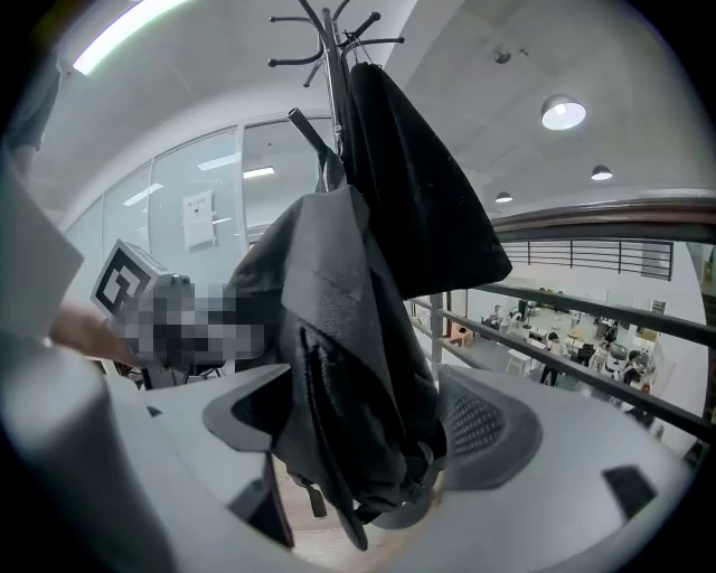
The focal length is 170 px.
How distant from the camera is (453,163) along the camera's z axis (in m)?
0.124

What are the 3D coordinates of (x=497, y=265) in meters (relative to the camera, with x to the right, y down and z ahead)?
(0.117, -0.015, 0.125)

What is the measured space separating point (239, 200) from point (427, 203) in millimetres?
1588

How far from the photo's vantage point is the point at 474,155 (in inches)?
106.84

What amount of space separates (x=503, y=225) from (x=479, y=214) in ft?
1.443

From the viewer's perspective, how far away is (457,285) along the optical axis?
132 millimetres

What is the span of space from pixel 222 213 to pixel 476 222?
1.692 metres

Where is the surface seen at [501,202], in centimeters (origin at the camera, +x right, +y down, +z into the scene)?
(385.3, -226.6, 366.9)

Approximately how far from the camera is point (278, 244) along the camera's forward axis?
12.2cm

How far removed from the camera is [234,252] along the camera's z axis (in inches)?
46.47

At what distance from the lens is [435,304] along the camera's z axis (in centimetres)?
84.4

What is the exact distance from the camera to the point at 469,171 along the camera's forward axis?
319.5 cm

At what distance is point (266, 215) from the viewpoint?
3013mm

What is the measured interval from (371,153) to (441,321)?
88.5 centimetres

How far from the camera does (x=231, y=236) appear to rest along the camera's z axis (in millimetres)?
1156

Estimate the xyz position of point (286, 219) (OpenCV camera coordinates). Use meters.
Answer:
(-0.060, -0.050, 0.122)
